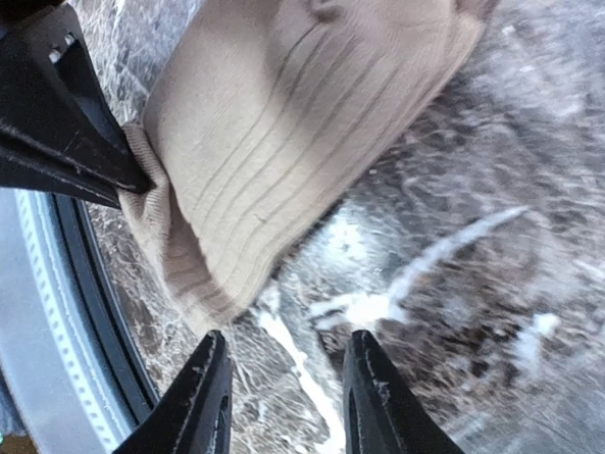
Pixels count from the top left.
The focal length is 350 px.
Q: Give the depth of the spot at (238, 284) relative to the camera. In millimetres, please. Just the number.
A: 117
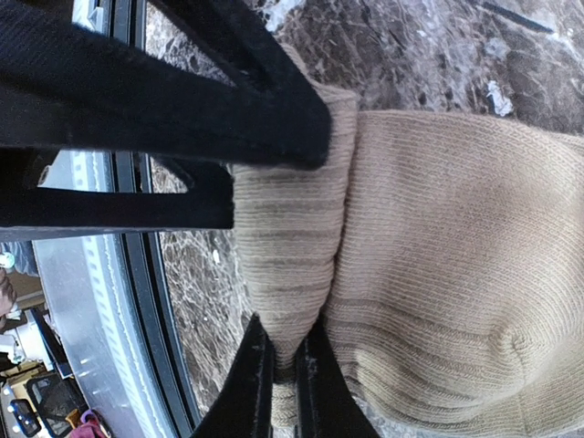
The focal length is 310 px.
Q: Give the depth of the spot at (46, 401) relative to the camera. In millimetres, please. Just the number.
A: 1353
